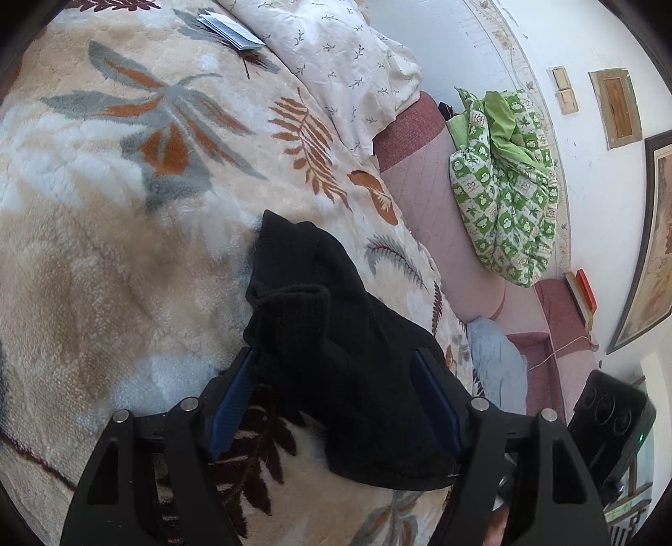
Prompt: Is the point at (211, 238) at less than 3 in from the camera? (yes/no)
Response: No.

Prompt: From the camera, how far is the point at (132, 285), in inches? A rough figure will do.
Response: 3 in.

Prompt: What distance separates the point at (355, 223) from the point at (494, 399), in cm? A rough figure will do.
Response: 62 cm.

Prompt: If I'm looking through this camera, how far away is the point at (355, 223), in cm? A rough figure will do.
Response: 30 cm.

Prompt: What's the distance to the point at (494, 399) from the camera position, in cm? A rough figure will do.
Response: 55 cm.

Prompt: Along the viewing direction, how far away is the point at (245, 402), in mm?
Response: 89 mm.

